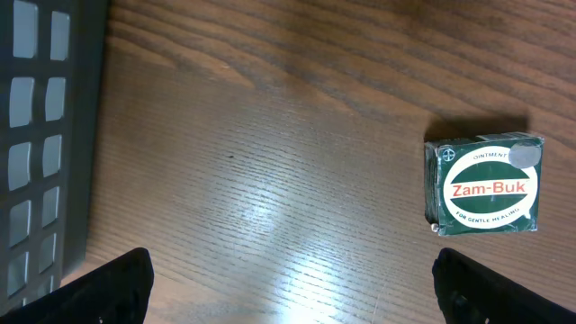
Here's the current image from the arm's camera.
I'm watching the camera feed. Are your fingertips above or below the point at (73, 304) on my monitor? above
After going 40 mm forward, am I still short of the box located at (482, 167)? yes
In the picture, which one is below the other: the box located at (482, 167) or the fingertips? the fingertips
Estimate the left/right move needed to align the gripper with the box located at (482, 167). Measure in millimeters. 122 right
